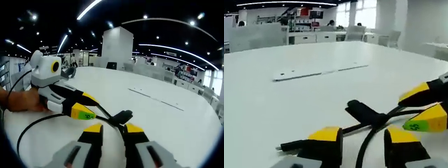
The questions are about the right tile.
Prompt: Estimate the distance that separates the black Velcro strap at <361, 110> and the flat white strip at <320, 71>. Measure in m. Return JSON.
Response: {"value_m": 0.199}

Prompt: How far is the flat white strip at <320, 71> from where the picture was taken, in m? Return JSON.
Response: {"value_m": 0.362}

Prompt: Does the camera see the surface at <350, 18> from a shorter distance than the black Velcro strap at <361, 110>? Return JSON.
Response: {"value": false}

Prompt: Give me the depth of the surface at <361, 164>. Measure in m. Return JSON.
Response: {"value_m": 0.108}

Prompt: How far does the surface at <269, 1> lie from the point of view of this shot, in m? Return JSON.
Response: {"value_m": 4.963}

Prompt: What's the distance from my viewpoint to the surface at <277, 95>, in m? Return JSON.
Response: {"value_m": 0.239}

Prompt: Depth reading at the surface at <254, 80>, in m? Return JSON.
Response: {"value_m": 0.300}

Prompt: Camera distance of the surface at <378, 94>, in m? Return JSON.
Response: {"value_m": 0.242}

